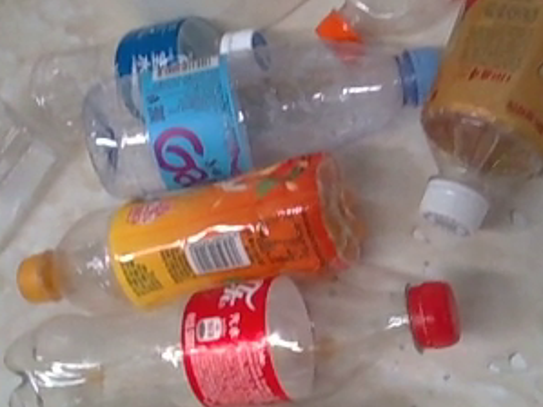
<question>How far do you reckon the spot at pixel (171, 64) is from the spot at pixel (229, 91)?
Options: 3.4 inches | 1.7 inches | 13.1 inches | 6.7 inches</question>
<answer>1.7 inches</answer>
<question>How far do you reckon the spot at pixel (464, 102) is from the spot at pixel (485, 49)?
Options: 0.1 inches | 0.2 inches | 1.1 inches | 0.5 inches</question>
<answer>1.1 inches</answer>
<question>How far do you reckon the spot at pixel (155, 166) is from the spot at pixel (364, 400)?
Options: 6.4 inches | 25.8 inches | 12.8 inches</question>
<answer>6.4 inches</answer>
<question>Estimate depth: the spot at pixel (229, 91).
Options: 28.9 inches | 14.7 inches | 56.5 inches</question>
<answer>14.7 inches</answer>
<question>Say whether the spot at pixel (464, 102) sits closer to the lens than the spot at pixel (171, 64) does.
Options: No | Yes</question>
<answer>Yes</answer>
